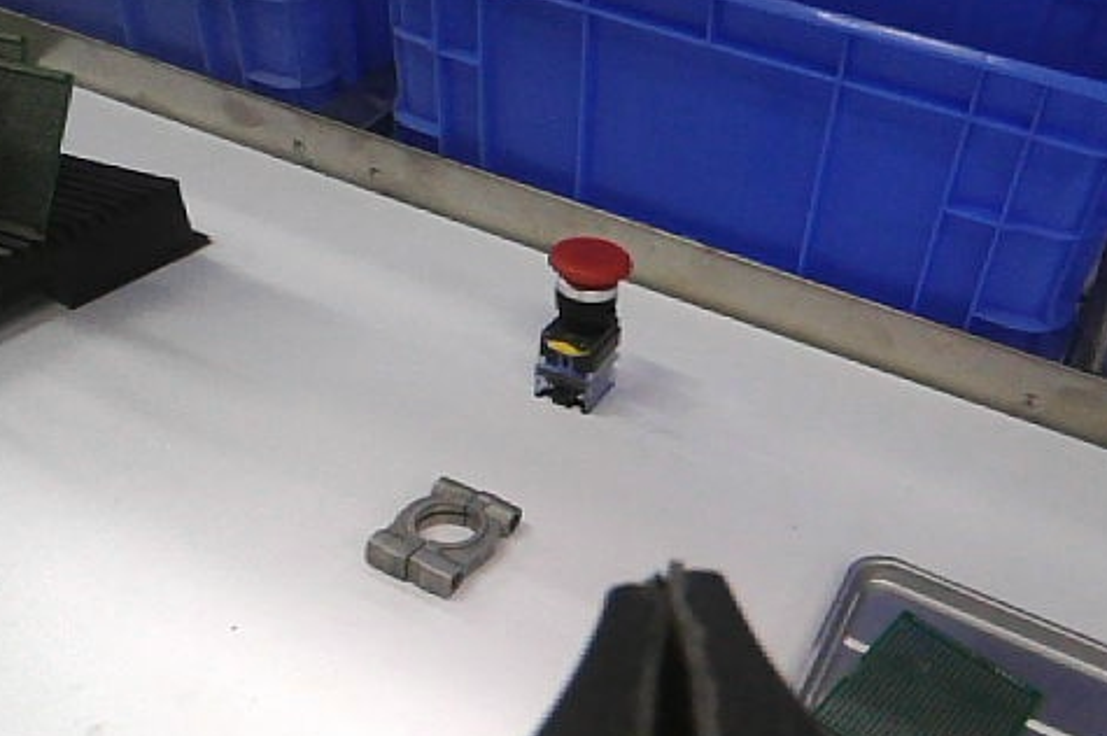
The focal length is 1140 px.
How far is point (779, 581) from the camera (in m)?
0.471
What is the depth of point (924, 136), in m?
0.549
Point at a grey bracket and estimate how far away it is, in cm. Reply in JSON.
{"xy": [399, 550], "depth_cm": 43.7}
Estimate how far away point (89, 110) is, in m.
0.751
